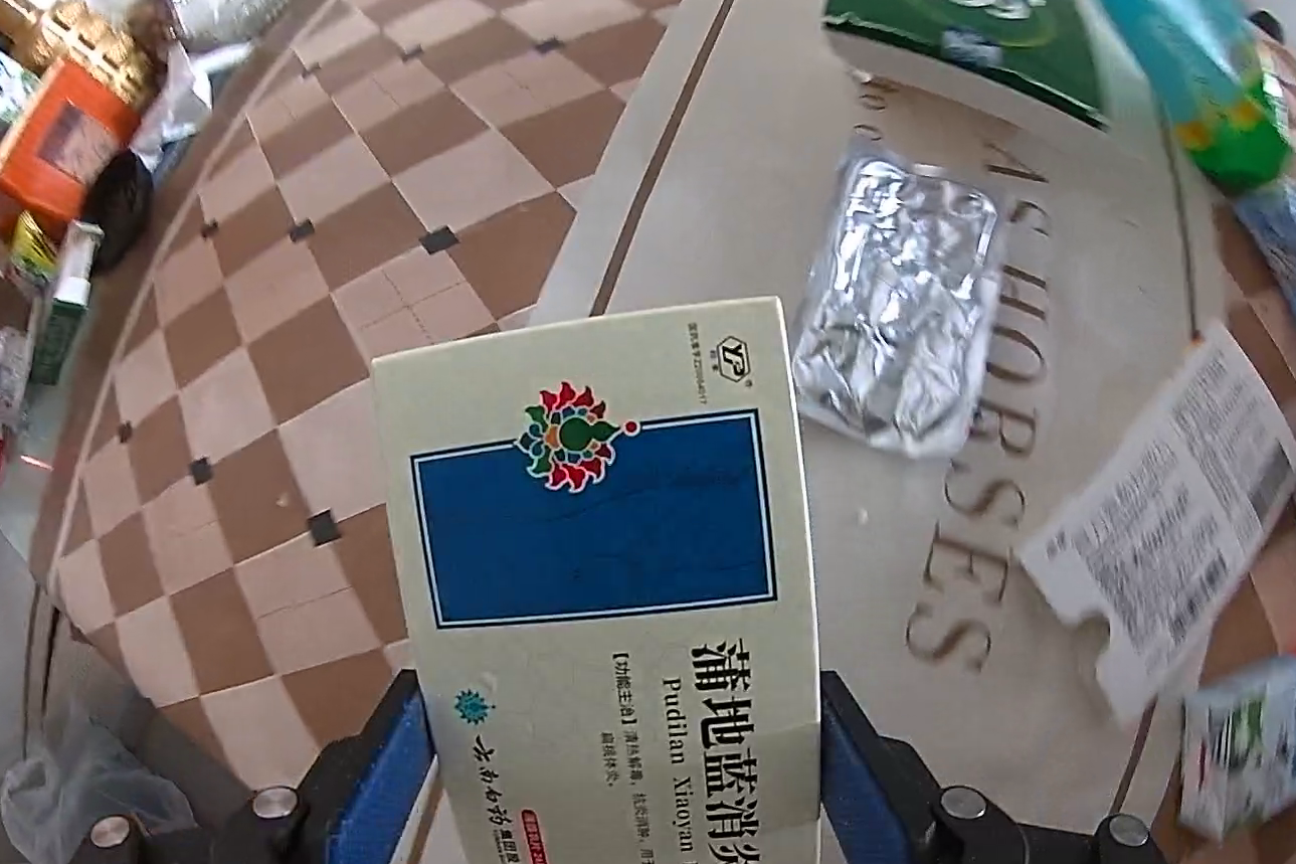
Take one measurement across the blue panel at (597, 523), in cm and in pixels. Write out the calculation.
Physical size ≈ 5.8 cm
Opposite edges: (423, 542), (767, 505)
Size in the image = sqrt((767 - 423)^2 + (542 - 505)^2) = 346 px
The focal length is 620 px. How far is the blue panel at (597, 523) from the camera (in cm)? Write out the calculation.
Depth = focal length * physical size / size in the image = 620 * 5.8 / 346 = 10.4 cm
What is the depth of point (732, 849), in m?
0.099
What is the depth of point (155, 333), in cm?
26.8
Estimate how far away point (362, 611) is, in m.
0.208
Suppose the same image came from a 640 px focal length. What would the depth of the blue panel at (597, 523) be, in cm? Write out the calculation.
Depth = focal length * physical size / size in the image = 640 * 5.8 / 346 = 10.7 cm
